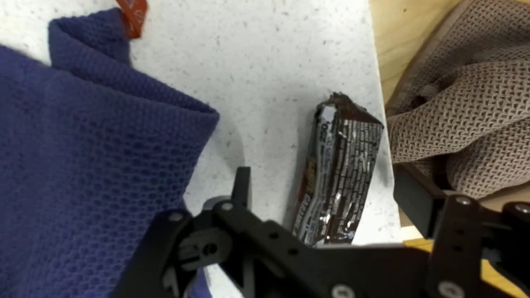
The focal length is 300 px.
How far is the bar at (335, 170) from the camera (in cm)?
14.8
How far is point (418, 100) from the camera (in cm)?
28.3
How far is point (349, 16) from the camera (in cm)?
15.1
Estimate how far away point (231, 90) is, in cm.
16.4
